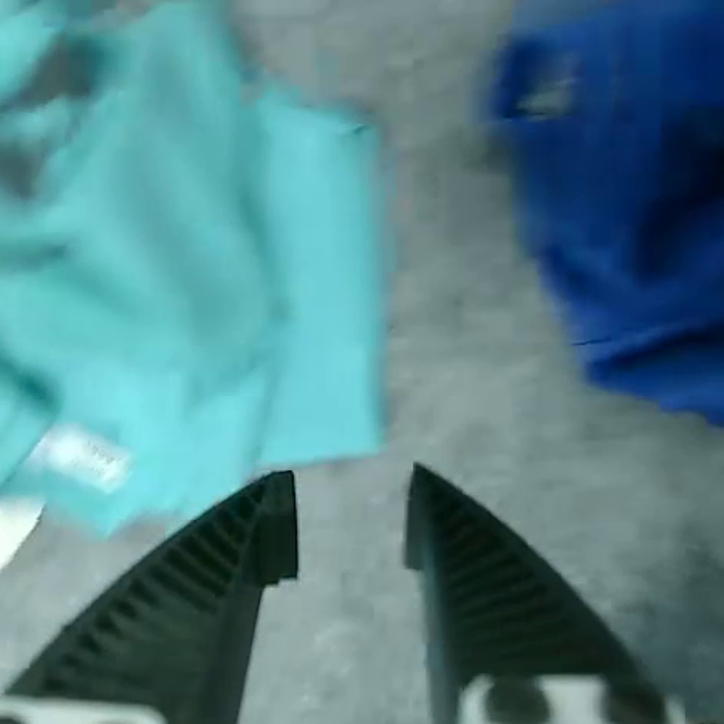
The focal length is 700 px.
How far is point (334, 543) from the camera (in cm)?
25.4
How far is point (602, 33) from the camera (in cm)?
20.3
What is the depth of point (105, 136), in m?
0.195
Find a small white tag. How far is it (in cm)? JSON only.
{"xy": [75, 458], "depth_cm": 25.4}
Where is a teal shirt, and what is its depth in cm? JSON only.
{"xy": [109, 277], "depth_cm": 21.3}
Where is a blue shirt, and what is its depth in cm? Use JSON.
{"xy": [681, 201], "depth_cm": 20.6}
